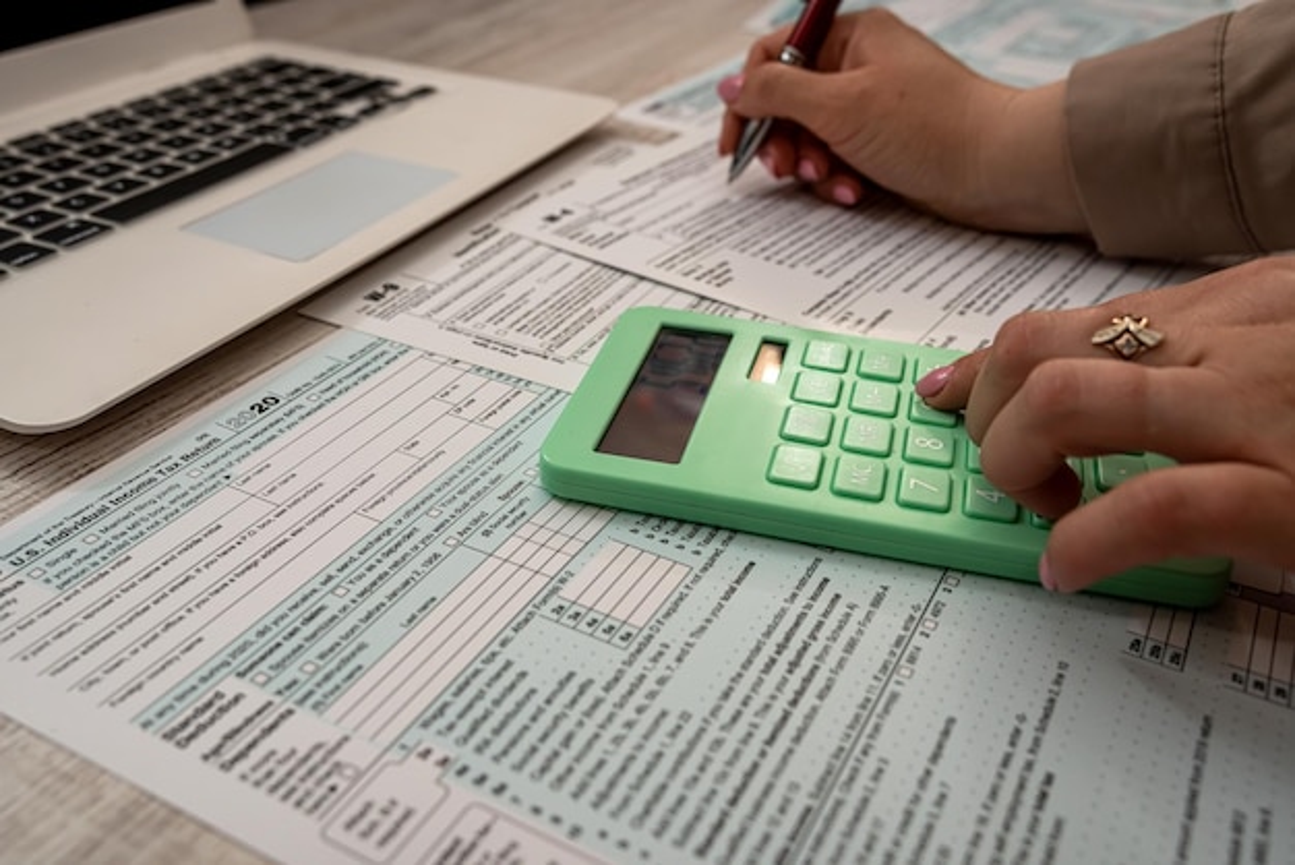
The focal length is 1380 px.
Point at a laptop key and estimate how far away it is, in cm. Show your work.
Position in the image: (189, 183)
Edge pixels: (98, 218), (290, 147)
Size in pixels = sqrt((290 - 98)**2 + (218 - 147)**2) = 205 px
Physical size ~ 7.0 cm
Distance from the camera = focal length * physical size / size in pixels = 1380 * 7.0 / 205 = 47.1 cm
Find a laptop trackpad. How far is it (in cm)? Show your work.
Position in the image: (321, 205)
Edge pixels: (189, 230), (452, 172)
Size in pixels = sqrt((452 - 189)**2 + (230 - 172)**2) = 269 px
Physical size ~ 9.1 cm
Distance from the camera = focal length * physical size / size in pixels = 1380 * 9.1 / 269 = 46.7 cm
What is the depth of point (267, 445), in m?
0.374
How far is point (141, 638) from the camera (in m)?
0.320
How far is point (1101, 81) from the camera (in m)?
0.442
